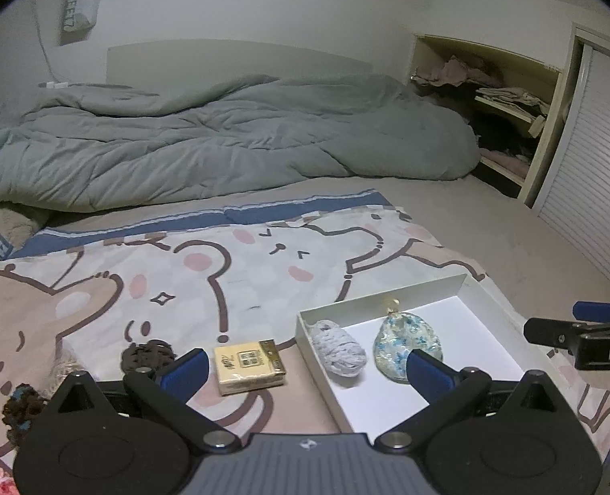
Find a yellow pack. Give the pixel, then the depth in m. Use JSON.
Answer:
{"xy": [248, 366], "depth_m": 0.302}

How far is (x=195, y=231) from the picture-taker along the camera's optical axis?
0.515 m

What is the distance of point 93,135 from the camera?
1.960 ft

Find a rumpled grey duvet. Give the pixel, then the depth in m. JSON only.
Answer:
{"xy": [228, 149], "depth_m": 0.717}

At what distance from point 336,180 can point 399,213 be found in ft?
0.813

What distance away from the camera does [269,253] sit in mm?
516

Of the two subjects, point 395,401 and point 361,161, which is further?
point 361,161

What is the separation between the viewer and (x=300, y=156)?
2.607 feet

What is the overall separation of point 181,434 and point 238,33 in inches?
50.68

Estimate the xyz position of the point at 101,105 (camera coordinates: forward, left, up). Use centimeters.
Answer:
(67.2, 60.6, 44.8)

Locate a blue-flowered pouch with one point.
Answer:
[407, 346]

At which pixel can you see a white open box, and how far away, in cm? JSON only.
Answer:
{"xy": [465, 286], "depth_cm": 46.6}

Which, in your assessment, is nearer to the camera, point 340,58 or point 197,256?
point 197,256

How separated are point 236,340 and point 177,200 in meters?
0.440

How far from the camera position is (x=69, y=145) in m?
0.524

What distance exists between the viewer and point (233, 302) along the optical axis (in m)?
0.410

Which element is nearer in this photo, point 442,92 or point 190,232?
point 190,232

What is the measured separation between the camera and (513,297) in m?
0.529

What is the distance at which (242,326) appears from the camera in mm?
376

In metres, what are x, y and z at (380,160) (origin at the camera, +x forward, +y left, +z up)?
(0.906, -0.237, 0.280)

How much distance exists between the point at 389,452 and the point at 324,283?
421 millimetres
